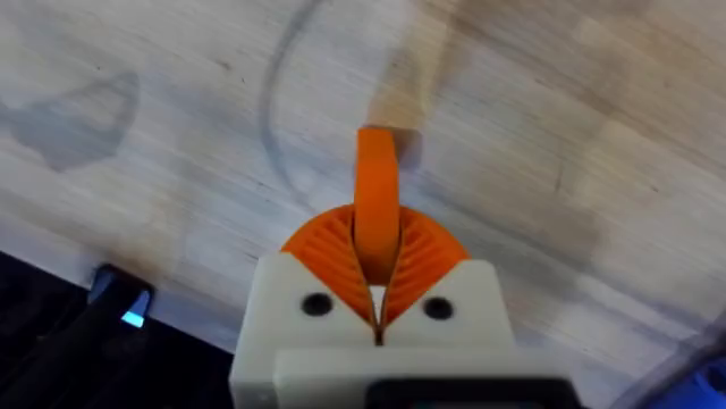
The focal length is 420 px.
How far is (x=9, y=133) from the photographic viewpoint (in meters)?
0.279

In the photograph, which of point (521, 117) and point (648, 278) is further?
point (648, 278)

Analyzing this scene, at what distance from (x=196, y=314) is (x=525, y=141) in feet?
0.930

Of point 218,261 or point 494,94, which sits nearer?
point 494,94

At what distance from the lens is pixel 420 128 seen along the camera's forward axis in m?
0.237

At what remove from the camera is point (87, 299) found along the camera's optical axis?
1.134ft

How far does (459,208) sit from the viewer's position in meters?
0.259

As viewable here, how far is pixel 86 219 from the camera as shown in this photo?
0.307 metres

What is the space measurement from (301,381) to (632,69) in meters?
0.212

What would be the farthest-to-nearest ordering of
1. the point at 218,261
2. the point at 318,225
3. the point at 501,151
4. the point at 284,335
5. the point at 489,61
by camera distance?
the point at 218,261
the point at 501,151
the point at 489,61
the point at 318,225
the point at 284,335

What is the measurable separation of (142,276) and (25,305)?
0.105 meters

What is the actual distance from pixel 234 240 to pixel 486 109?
191mm

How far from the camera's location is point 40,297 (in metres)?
0.343

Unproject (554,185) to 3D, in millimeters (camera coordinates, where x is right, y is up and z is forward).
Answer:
(109, 7, 243)

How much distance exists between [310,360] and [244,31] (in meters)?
0.184

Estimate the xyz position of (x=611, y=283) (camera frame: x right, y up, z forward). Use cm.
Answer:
(15.9, -5.5, 27.0)

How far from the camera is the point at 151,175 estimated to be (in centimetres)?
27.9

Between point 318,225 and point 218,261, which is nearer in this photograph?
point 318,225

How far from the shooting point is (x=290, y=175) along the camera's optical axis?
264 mm

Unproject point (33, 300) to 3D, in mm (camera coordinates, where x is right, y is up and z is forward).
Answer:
(-275, -84, 341)

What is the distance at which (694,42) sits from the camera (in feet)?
0.649

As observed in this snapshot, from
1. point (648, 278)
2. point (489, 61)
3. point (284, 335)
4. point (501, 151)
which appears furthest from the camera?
point (648, 278)

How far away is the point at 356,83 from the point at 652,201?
0.600 ft
